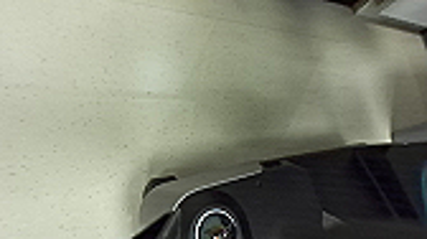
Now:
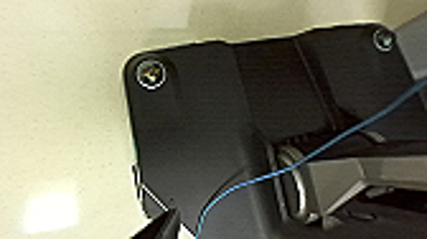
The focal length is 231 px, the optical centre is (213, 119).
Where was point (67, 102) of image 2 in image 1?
[42, 217]
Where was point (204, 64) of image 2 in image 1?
[281, 204]
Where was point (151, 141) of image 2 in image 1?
out of view
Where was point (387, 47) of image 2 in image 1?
out of view
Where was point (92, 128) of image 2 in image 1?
out of view
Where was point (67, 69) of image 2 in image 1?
[50, 167]
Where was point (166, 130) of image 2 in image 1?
out of view
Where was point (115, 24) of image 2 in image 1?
[123, 106]
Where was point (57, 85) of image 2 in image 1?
[31, 189]
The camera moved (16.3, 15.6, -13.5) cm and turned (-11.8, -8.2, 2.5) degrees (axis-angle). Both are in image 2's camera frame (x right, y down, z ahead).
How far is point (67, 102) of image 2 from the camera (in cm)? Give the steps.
In image 1: (42, 217)
Lens distortion: small
With the camera's turn undone = (42, 217) rotated by (11.8, 8.2, -2.5) degrees = (100, 165)
Shift in y = 165 - 102 = 63 px
Pixels from centre = 165 - 119 = 46 px
Depth = (focal length * move down - pixels from centre * move ahead) / shift = (231 * 15.6 - 46 * (-13.5)) / 63 = (3603.6 - (-621)) / 63 = 4224.6 / 63 = 67.1 cm
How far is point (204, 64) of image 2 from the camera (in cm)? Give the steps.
In image 1: (281, 204)
Lens distortion: small
With the camera's turn undone = (281, 204) rotated by (11.8, 8.2, -2.5) degrees = (317, 152)
Shift in x = 317 - 204 = 113 px
Pixels from centre = 317 - 213 = 104 px
Depth = (focal length * move right - pixels from centre * move ahead) / shift = (231 * 16.3 - 104 * (-13.5)) / 113 = (3765.3 - (-1404)) / 113 = 5169.3 / 113 = 45.7 cm
